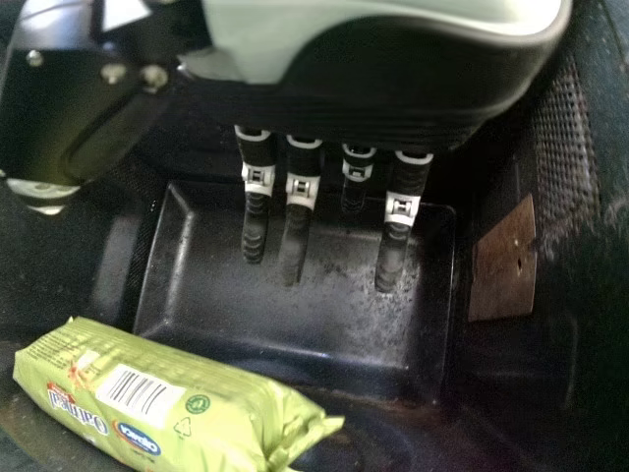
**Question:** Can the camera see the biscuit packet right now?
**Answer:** yes

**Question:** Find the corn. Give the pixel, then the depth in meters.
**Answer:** not found

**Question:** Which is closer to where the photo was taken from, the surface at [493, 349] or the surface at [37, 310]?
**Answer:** surface at [493, 349]

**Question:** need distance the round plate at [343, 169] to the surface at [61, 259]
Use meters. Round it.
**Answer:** not in view

